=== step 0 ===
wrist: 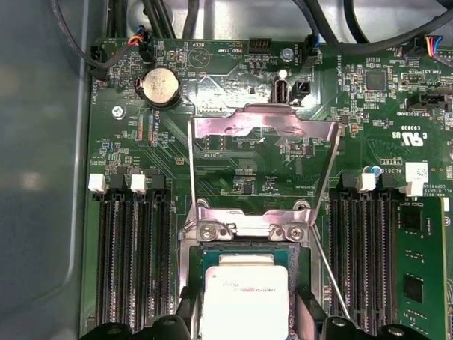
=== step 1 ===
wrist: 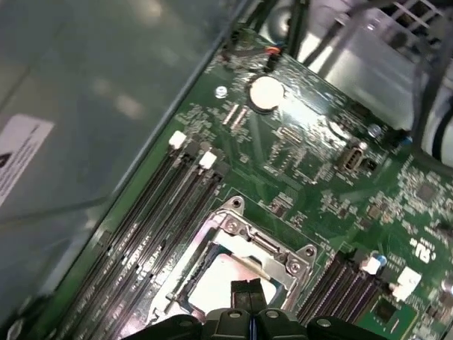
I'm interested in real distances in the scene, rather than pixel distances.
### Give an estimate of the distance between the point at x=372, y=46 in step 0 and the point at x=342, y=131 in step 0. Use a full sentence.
The distance from the point at x=372, y=46 in step 0 to the point at x=342, y=131 in step 0 is 5.0 cm.

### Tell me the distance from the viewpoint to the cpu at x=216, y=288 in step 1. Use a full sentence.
The depth of the cpu at x=216, y=288 in step 1 is 17.6 cm.

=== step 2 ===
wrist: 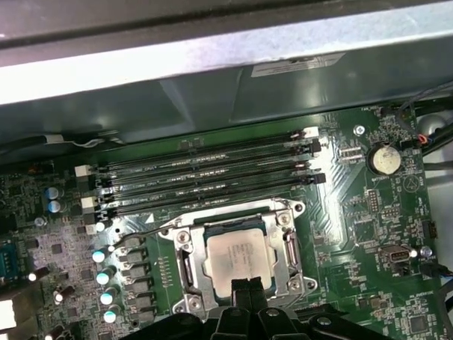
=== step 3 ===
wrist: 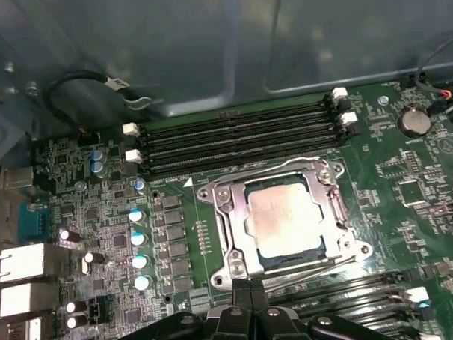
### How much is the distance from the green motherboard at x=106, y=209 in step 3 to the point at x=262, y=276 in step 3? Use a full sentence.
distance from the green motherboard at x=106, y=209 in step 3 to the point at x=262, y=276 in step 3 is roughly 11.0 cm

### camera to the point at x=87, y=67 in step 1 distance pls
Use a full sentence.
The point at x=87, y=67 in step 1 sits 8.0 cm from the camera.

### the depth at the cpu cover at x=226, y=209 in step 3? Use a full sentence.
Looking through the camera, the cpu cover at x=226, y=209 in step 3 is about 19.2 cm away.

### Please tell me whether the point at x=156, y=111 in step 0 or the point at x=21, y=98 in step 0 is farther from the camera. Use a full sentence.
Depth comparison of the point at x=156, y=111 in step 0 and the point at x=21, y=98 in step 0: the farther is the point at x=156, y=111 in step 0.

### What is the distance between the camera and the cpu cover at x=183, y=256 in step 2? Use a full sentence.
Seen from the camera, the cpu cover at x=183, y=256 in step 2 lies at a depth of 20.2 cm.

